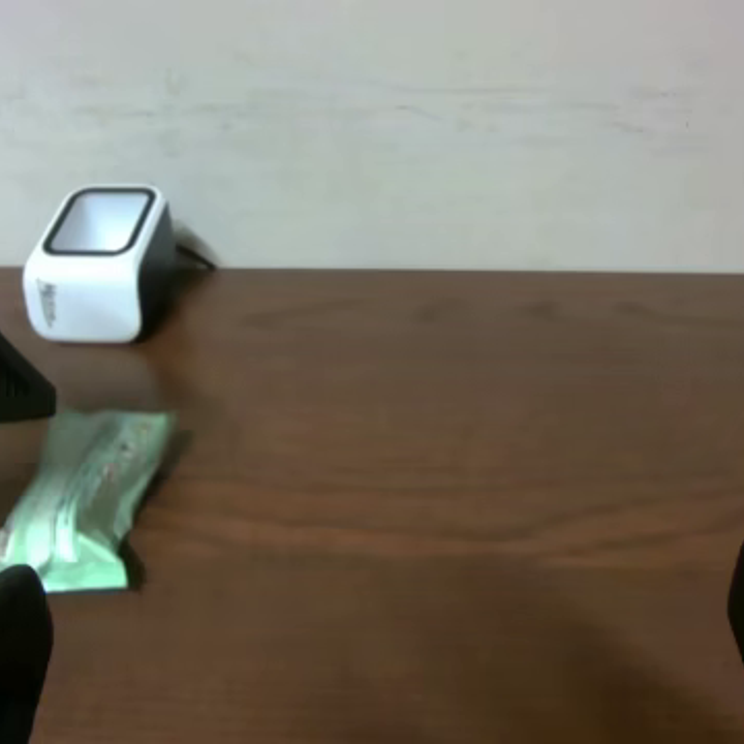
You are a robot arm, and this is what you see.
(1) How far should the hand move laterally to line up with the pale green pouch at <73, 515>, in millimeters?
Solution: 130 millimeters left.
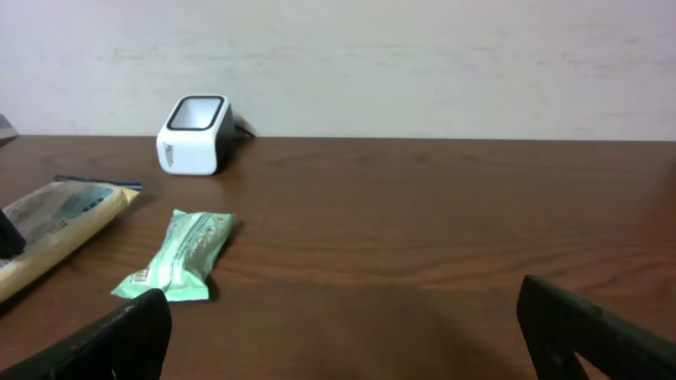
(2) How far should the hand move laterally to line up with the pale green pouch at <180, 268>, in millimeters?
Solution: 130 millimeters left.
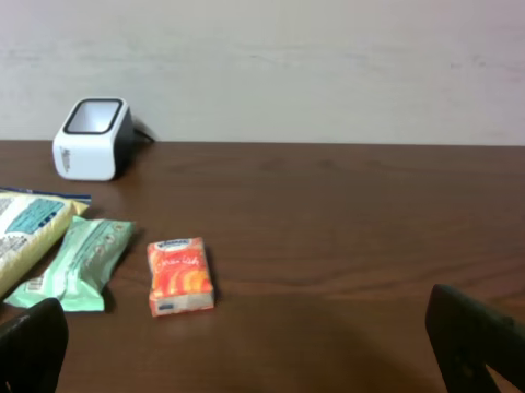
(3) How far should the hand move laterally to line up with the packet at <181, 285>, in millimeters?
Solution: 47 millimeters left.
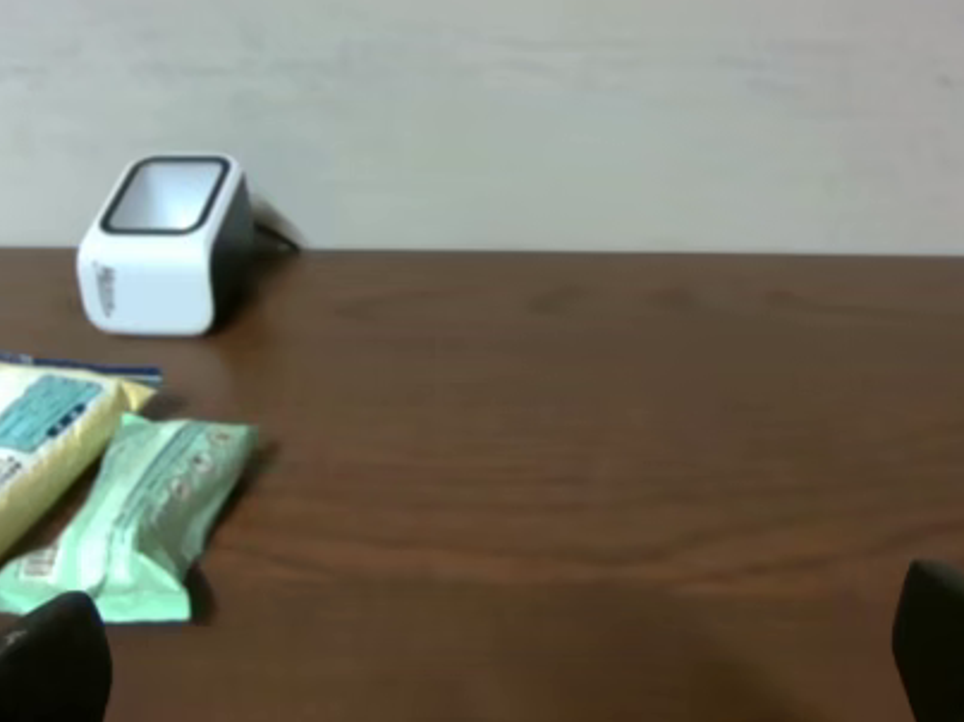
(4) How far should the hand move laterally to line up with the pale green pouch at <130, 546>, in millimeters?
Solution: 130 millimeters left.
